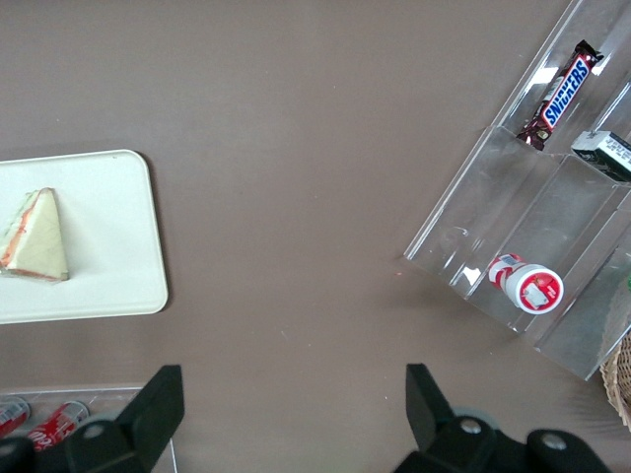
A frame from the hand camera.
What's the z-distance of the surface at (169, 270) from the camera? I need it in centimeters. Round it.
63 cm or so.
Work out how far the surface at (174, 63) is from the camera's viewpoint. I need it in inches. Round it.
23 in, roughly.
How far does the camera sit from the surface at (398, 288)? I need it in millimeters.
The camera is 608 mm from the surface at (398, 288).
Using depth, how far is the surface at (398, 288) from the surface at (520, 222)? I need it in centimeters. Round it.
Close to 20 cm.
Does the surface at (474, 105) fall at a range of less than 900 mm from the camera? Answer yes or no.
Yes
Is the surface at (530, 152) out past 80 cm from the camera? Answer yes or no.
No
